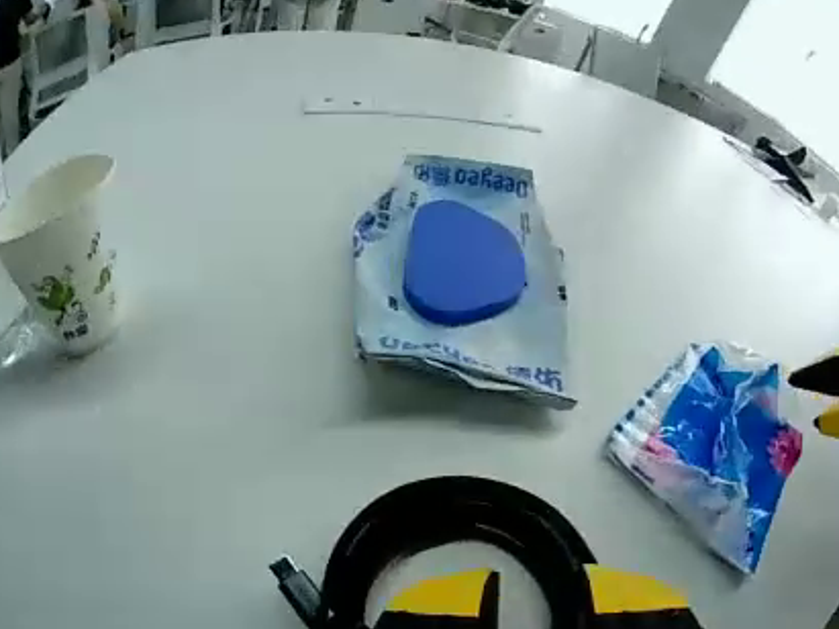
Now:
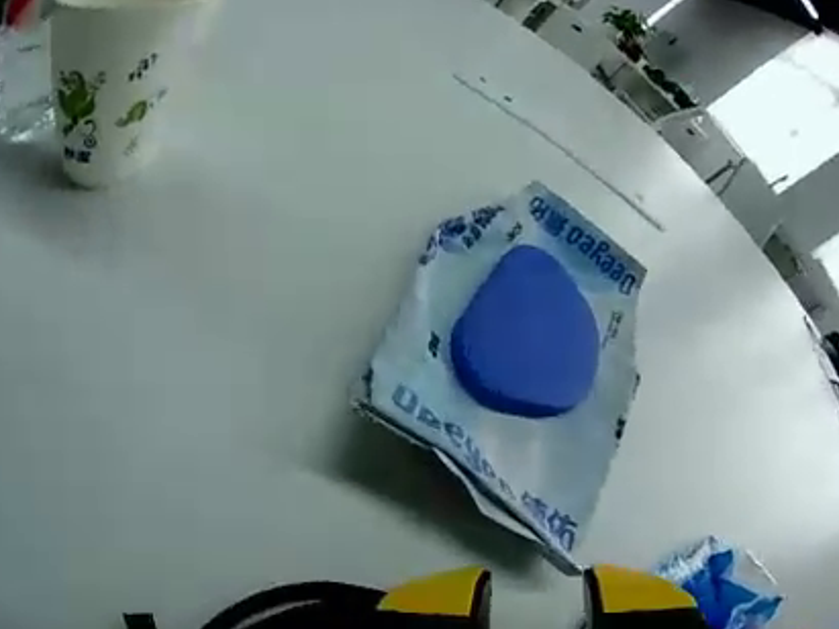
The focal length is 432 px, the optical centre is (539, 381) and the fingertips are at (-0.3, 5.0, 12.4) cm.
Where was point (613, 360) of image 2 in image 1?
[535, 249]
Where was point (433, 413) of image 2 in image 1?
[413, 342]
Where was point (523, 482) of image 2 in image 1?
[503, 359]
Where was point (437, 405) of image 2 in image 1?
[414, 337]
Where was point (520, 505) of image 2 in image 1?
[506, 374]
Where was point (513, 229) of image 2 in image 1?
[410, 198]
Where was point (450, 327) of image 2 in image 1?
[399, 287]
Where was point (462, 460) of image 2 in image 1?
[446, 359]
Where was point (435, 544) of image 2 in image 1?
[455, 426]
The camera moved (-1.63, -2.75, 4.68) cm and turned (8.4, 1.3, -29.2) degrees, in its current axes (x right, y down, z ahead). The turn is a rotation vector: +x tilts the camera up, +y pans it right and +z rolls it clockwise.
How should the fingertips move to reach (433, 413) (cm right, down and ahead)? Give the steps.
In image 1: (413, 342)
Lens distortion: small
With the camera's turn undone = (413, 342) rotated by (-8.4, -1.3, 29.2) degrees = (424, 344)
Parallax in y = 344 - 413 = -69 px
Pixels from centre = 344 - 381 = -37 px
Depth = (focal length × move down - pixels from centre × move ahead) / parallax = (432 × (-2.75) - (-37) × 4.68) / (-69) = (-1188 - (-173.16)) / (-69) = -1014.84 / (-69) = 14.7 cm
Right of the camera = (x - centre x) × depth / focal length = (433 - 539) × 14.7 / 432 = -3.6 cm
Down from the camera = (y - centre y) × depth / focal length = (413 - 381) × 14.7 / 432 = 1.1 cm
Offset = (right, down, depth) - fingertips = (-3.6, 1.1, 14.7) - (-0.3, 5.0, 12.4) = (-3.3, -3.9, 2.3) cm
Between the fingers? no
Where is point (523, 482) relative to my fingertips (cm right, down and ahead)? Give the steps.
In image 1: (503, 359)
Lens distortion: small
With the camera's turn undone = (503, 359) rotated by (-8.4, -1.3, 29.2) degrees = (493, 402)
Parallax in y = 402 - 482 = -80 px
Pixels from centre = 402 - 381 = 21 px
Depth = (focal length × move down - pixels from centre × move ahead) / parallax = (432 × (-2.75) - 21 × 4.68) / (-80) = (-1188 - 98.28) / (-80) = -1286.28 / (-80) = 16.1 cm
Right of the camera = (x - centre x) × depth / focal length = (523 - 539) × 16.1 / 432 = -0.6 cm
Down from the camera = (y - centre y) × depth / focal length = (482 - 381) × 16.1 / 432 = 3.8 cm
Offset = (right, down, depth) - fingertips = (-0.6, 3.8, 16.1) - (-0.3, 5.0, 12.4) = (-0.3, -1.2, 3.7) cm
Between the fingers? no
